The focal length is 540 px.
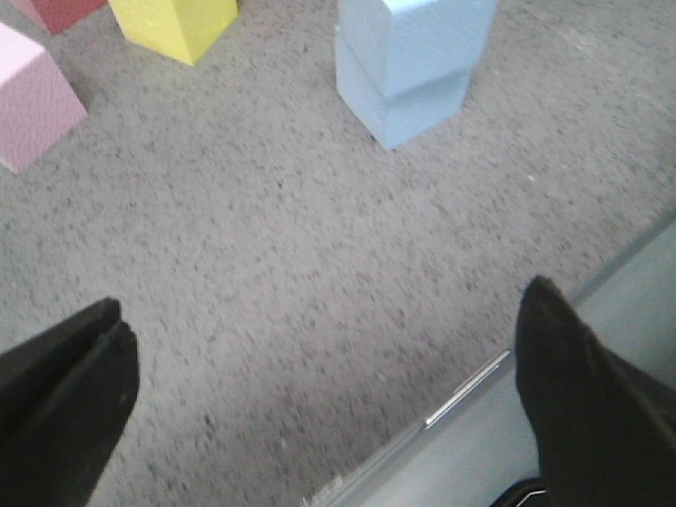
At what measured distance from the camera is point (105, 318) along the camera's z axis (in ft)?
0.297

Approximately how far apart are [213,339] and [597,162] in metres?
0.254

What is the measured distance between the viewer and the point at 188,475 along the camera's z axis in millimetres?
267

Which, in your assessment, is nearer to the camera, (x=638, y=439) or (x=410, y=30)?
(x=638, y=439)

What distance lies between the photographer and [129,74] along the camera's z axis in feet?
1.245

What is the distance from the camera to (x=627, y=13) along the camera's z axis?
1.295 ft

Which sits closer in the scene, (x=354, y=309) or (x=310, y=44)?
(x=354, y=309)

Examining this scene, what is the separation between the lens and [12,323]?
0.990ft

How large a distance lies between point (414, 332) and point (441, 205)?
0.267 feet

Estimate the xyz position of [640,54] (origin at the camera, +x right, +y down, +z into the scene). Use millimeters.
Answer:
(212, -140, 378)

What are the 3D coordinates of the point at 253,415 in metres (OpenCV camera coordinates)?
(-0.042, 0.080, 0.279)

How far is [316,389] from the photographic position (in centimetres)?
28.3

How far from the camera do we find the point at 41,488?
0.243 feet

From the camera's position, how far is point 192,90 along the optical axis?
372 mm

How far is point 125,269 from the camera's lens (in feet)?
1.032

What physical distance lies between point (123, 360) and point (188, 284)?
221 millimetres

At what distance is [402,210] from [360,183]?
0.032 meters

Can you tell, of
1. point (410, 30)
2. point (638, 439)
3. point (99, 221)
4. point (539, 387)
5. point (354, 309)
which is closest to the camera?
point (638, 439)

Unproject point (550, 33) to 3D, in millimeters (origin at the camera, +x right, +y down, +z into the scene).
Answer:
(153, -158, 388)

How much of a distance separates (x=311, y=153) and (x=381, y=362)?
0.140m

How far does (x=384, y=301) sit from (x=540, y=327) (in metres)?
0.206

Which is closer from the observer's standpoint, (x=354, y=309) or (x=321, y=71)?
(x=354, y=309)

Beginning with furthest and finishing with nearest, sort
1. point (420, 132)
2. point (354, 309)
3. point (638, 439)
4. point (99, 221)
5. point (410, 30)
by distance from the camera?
point (420, 132) → point (99, 221) → point (354, 309) → point (410, 30) → point (638, 439)
